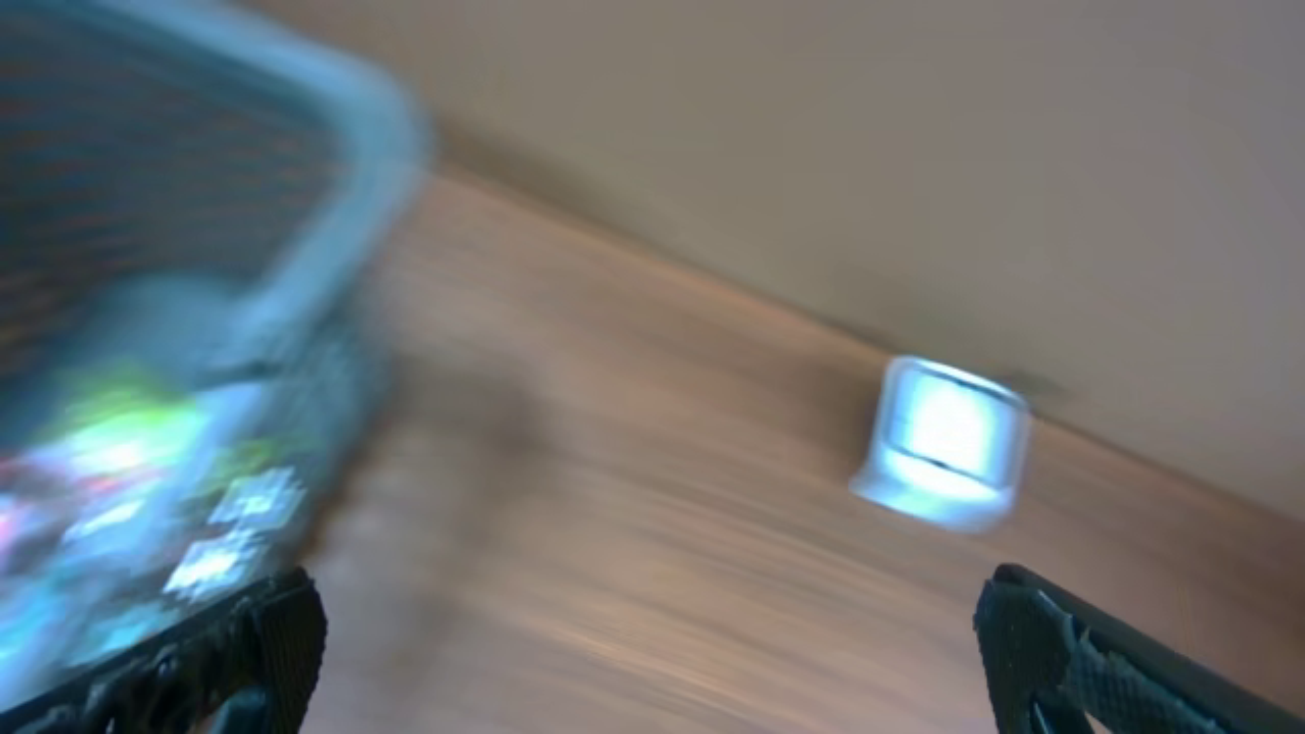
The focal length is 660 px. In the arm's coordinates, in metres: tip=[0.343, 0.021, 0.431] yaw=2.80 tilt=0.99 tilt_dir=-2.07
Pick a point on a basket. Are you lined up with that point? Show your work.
Basket: at (215, 151)
Where the gripper would land if lowered vertically: (507, 710)
Error right in the picture ≈ -0.221 m
Error up in the picture ≈ 0.298 m
Picture right, in the arm's axes = (cos(yaw), sin(yaw)) = (cos(2.80), sin(2.80)) = (-0.942, 0.335)
Picture up, in the arm's axes = (-sin(yaw), cos(yaw)) = (-0.335, -0.942)
Move = error right × picture right + error up × picture up = -0.221 × (-0.942, 0.335) + 0.298 × (-0.335, -0.942) = (0.108, -0.355) m
Goal = tip + move = (0.343, 0.021) + (0.108, -0.355) = (0.451, -0.334) m
Length of the move = √(0.108² + (-0.355)²) = 0.371 m
Lined up (within 0.02 m)? 0.371 ≥ 0.02, so no
